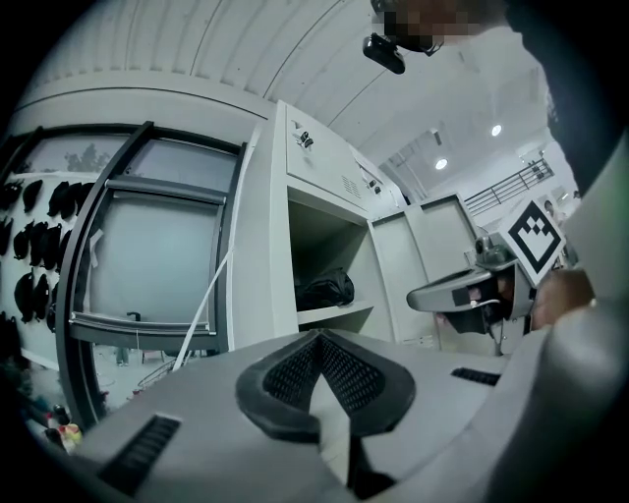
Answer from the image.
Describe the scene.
A fisheye view looks past a gripper with black textured fingertips toward a pale metal cabinet with an open compartment holding a dark bundle. To the left is a dark-framed glass door or window, with many black items hanging on a white wall beyond it. On the right, someone holds another grey device with a black-and-white square marker on it.
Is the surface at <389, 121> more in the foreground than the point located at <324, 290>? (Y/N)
N
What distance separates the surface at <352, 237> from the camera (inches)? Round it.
18 inches
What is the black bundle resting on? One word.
Shelf
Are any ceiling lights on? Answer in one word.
Yes
